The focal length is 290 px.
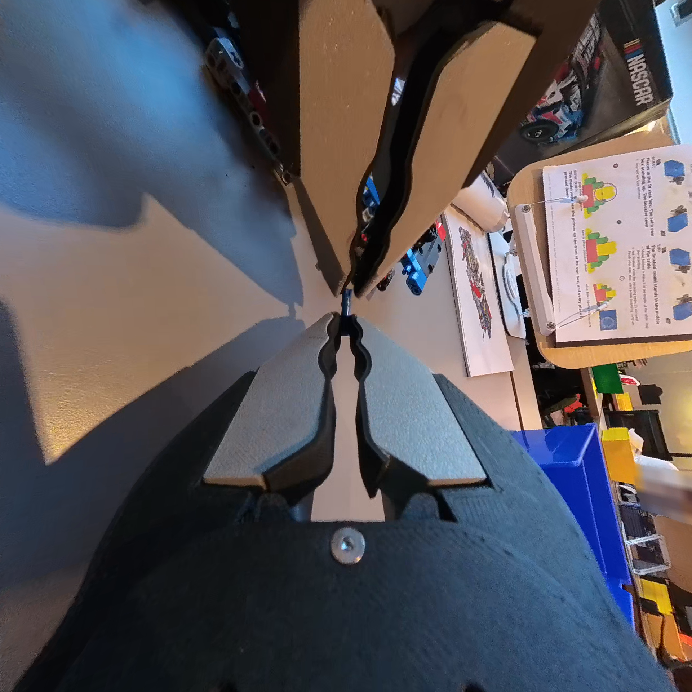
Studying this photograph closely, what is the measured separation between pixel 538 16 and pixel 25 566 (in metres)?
0.207

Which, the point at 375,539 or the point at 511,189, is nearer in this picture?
the point at 375,539

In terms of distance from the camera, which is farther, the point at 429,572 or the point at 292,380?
the point at 292,380

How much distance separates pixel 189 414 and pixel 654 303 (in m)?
0.629

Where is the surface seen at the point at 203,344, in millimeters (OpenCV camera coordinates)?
(-66, -1, 133)

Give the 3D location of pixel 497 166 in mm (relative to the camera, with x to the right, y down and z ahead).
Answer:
(294, -347, 563)

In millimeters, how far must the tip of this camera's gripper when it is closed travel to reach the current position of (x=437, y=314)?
206

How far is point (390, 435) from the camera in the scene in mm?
74

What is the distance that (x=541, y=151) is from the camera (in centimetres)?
51.6

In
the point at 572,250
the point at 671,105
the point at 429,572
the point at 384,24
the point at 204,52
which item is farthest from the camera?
the point at 671,105

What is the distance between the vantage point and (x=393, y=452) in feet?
0.229

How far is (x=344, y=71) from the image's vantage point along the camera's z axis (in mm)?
74

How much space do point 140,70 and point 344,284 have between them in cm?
13.6

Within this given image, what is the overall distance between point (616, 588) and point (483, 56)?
582 millimetres

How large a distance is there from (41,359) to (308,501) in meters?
0.130

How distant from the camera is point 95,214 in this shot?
0.112 m

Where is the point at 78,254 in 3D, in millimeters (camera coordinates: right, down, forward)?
(-98, -33, 106)

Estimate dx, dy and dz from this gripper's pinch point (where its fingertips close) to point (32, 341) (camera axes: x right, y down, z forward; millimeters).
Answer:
(-101, 12, -59)

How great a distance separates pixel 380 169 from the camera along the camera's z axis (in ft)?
0.451

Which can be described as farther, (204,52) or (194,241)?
(204,52)

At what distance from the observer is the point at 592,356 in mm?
462

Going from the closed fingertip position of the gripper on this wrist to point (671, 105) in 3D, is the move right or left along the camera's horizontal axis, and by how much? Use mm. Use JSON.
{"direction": "right", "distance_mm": 4915}

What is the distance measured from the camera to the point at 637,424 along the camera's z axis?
274.8 centimetres

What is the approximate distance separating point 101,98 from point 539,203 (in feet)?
1.830

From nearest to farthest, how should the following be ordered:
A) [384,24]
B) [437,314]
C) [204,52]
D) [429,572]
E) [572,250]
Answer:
1. [429,572]
2. [384,24]
3. [204,52]
4. [437,314]
5. [572,250]

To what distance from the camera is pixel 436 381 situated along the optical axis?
3.67 inches

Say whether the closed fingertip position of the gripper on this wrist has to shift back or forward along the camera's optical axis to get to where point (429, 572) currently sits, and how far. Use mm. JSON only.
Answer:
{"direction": "back", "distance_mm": 106}
